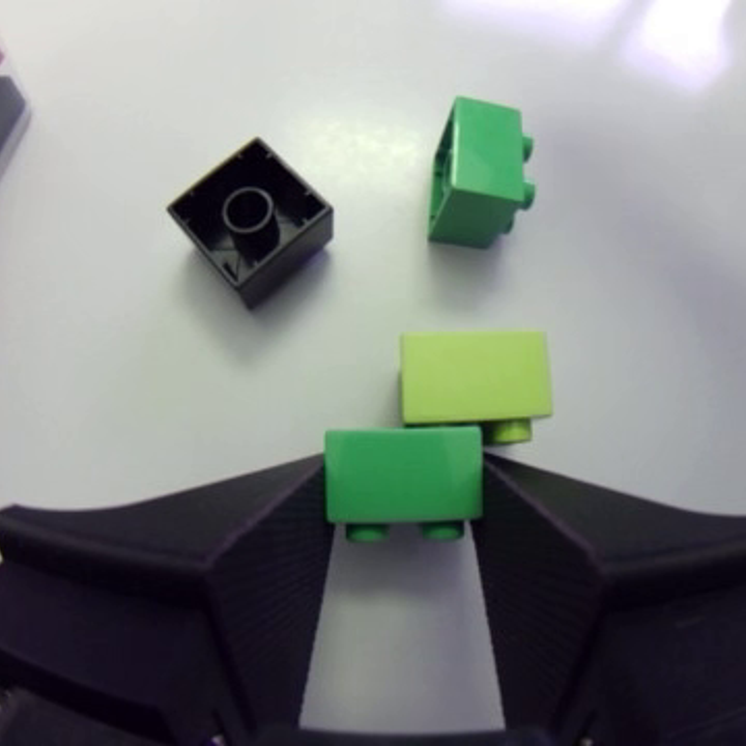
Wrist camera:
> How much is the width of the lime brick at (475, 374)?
1.9 cm
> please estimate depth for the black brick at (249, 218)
11.9 cm
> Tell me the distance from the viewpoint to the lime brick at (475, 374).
9.4 cm
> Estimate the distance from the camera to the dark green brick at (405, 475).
8.9 cm
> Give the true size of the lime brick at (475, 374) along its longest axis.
3.1 cm
